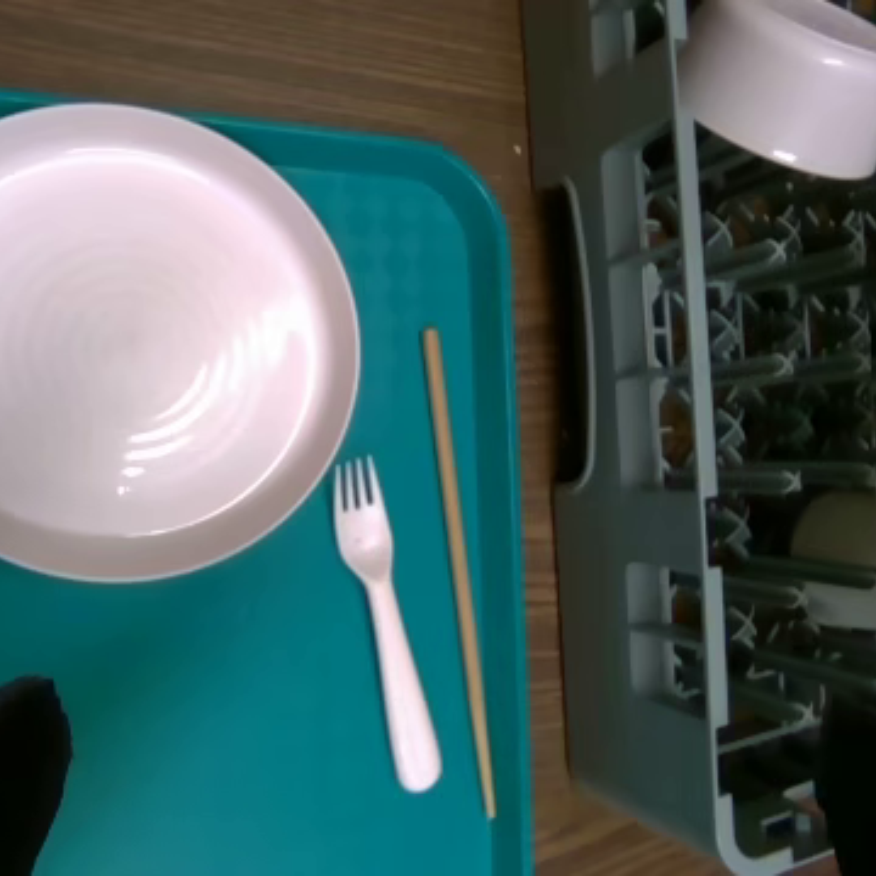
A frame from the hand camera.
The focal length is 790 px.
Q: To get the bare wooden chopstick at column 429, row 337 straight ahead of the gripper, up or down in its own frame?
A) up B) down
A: B
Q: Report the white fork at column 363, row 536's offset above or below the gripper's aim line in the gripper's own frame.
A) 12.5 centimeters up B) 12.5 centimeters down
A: B
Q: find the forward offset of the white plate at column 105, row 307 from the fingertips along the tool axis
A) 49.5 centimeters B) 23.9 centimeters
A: B
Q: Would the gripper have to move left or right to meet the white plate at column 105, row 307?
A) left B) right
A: A
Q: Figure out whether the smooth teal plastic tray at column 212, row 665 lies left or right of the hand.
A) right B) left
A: B
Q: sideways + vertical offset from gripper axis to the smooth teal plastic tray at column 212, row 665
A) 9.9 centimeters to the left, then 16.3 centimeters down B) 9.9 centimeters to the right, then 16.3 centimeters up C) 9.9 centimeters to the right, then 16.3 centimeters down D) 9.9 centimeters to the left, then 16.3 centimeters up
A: A
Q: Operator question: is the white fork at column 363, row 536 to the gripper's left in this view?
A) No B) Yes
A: B
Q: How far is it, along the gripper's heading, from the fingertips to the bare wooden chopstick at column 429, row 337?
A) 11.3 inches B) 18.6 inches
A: A
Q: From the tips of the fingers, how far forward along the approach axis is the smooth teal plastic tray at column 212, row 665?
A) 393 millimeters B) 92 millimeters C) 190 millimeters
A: C
